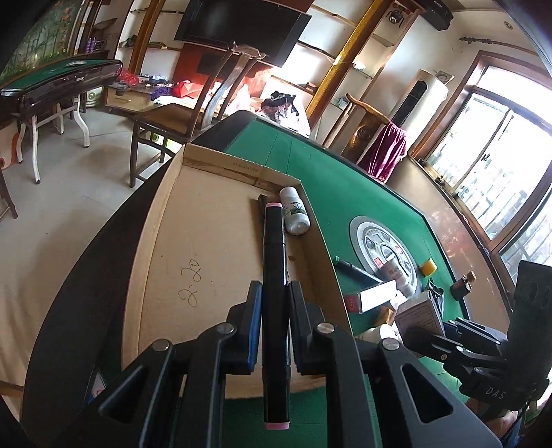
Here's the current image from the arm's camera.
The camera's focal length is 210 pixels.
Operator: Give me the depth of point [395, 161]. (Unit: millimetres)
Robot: 1188mm
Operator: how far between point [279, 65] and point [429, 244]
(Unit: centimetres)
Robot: 198.4cm
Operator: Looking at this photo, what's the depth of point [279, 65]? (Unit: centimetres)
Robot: 158.5cm
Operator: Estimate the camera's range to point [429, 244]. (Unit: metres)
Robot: 0.603m
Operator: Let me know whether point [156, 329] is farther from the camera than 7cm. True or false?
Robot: true
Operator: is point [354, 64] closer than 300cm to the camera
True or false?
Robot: true
